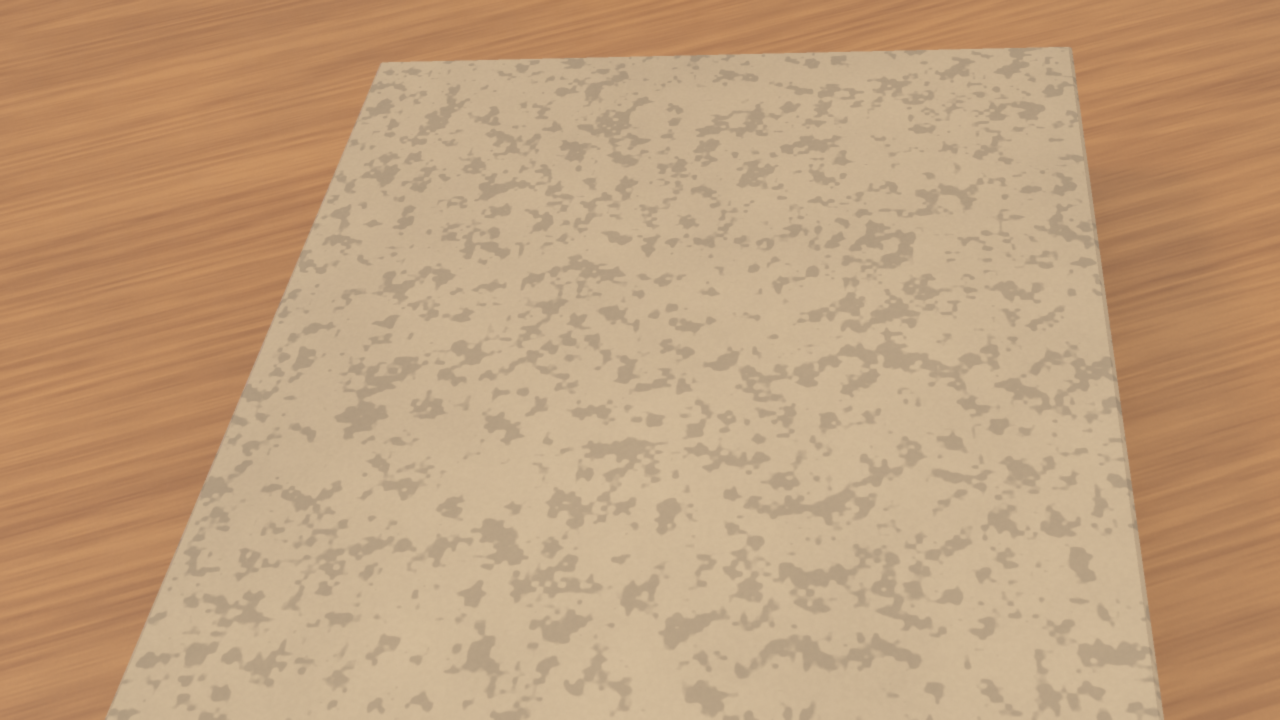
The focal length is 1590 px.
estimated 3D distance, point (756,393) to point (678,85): 89 millimeters
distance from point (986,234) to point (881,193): 21 millimeters
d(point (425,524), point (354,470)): 17 millimeters
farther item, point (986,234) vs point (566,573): Point (986,234)
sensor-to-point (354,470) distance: 248 millimeters
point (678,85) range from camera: 316 millimeters
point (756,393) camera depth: 251 millimeters
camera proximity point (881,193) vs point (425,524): Point (425,524)
